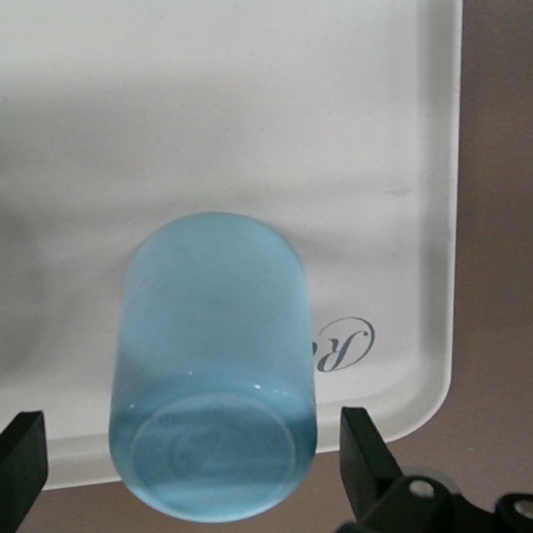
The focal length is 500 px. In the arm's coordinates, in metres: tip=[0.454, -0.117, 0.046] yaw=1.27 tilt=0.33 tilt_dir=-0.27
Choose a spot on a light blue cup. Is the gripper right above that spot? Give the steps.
Light blue cup: at (213, 424)
Spot straight below the gripper: (195, 418)
Error right in the image ≈ 0.008 m
Error up in the image ≈ 0.030 m
Image right, in the arm's axes = (cos(yaw), sin(yaw)) = (cos(1.27), sin(1.27)) = (0.296, 0.955)
Image up, in the arm's axes = (-sin(yaw), cos(yaw)) = (-0.955, 0.296)
Move = error right × image right + error up × image up = 0.008 × (0.296, 0.955) + 0.030 × (-0.955, 0.296) = (-0.026, 0.017) m
Goal = tip + move = (0.454, -0.117) + (-0.026, 0.017) = (0.428, -0.100) m
Length of the move = √((-0.026)² + 0.017²) = 0.031 m
Lined up (within 0.02 m)? 0.031 ≥ 0.02, so no
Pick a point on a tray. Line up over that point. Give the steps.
Tray: at (82, 85)
Spot straight below the gripper: (195, 418)
Error right in the image ≈ -0.037 m
Error up in the image ≈ 0.100 m
Image right, in the arm's axes = (cos(yaw), sin(yaw)) = (cos(1.27), sin(1.27)) = (0.296, 0.955)
Image up, in the arm's axes = (-sin(yaw), cos(yaw)) = (-0.955, 0.296)
Move = error right × image right + error up × image up = -0.037 × (0.296, 0.955) + 0.100 × (-0.955, 0.296) = (-0.106, -0.006) m
Goal = tip + move = (0.454, -0.117) + (-0.106, -0.006) = (0.348, -0.123) m
Length of the move = √((-0.106)² + (-0.006)²) = 0.106 m
Lined up before the move (within 0.02 m)? 0.106 ≥ 0.02, so no
